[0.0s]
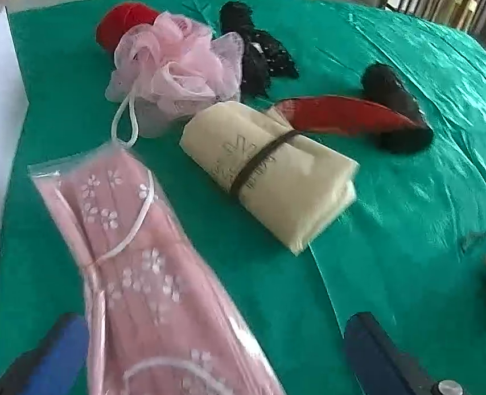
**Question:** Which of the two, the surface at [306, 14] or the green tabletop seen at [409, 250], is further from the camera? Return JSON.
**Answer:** {"result": "surface at [306, 14]"}

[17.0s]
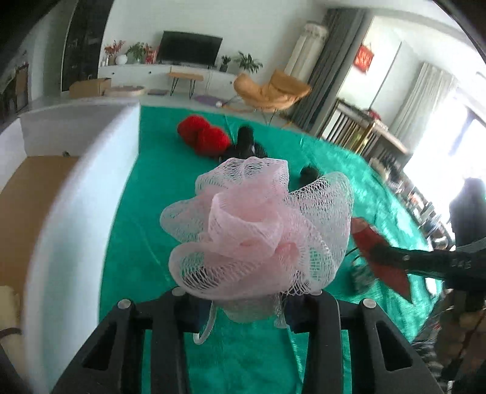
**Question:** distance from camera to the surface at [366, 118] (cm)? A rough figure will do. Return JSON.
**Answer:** {"result_cm": 153}

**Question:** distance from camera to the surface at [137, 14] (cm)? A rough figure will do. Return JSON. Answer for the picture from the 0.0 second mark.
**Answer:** {"result_cm": 29}

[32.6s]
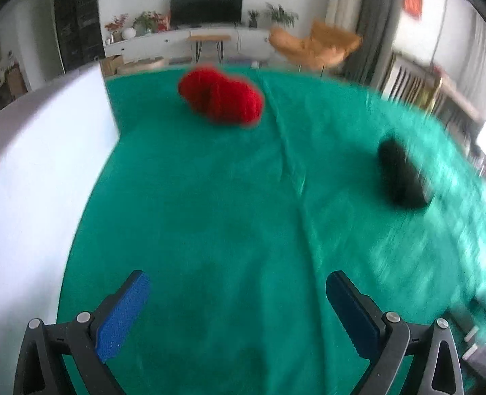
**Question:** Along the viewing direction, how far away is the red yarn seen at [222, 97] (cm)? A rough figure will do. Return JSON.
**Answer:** {"result_cm": 22}

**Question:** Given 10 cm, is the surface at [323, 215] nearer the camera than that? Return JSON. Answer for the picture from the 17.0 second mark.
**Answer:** {"result": true}

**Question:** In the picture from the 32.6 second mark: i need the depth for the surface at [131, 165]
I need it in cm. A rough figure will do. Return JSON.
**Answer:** {"result_cm": 18}

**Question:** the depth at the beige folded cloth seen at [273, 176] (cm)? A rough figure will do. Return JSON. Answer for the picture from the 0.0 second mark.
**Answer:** {"result_cm": 20}

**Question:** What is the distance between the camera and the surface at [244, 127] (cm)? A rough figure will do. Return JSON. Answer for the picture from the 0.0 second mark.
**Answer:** {"result_cm": 22}

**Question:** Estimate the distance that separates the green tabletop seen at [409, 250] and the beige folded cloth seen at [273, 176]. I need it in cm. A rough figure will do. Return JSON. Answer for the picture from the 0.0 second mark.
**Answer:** {"result_cm": 11}

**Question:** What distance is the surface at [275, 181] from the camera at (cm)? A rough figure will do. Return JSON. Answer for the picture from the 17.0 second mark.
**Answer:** {"result_cm": 9}

